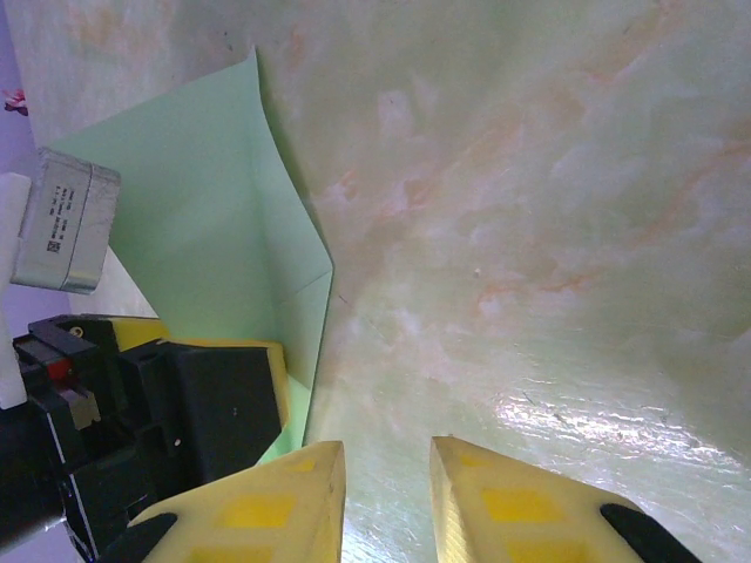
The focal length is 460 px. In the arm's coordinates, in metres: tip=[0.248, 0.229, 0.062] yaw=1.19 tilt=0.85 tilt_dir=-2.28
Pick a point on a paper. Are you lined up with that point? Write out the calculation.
Paper: at (217, 241)
Going straight down, the gripper lands at: (518, 387)
Offset right in the image ≈ -0.142 m
Offset up in the image ≈ 0.035 m
Image right, in the arm's axes = (cos(yaw), sin(yaw)) = (cos(1.19), sin(1.19)) = (0.372, 0.928)
Image up, in the arm's axes = (-sin(yaw), cos(yaw)) = (-0.928, 0.372)
Move = offset right * image right + offset up * image up = -0.142 * (0.372, 0.928) + 0.035 * (-0.928, 0.372) = (-0.085, -0.119) m
New position = tip + move = (0.248, 0.229) + (-0.085, -0.119) = (0.163, 0.110) m
Length of the move = sqrt((-0.085)^2 + (-0.119)^2) = 0.146 m
Lined up (within 0.02 m)? 0.146 >= 0.02, so no
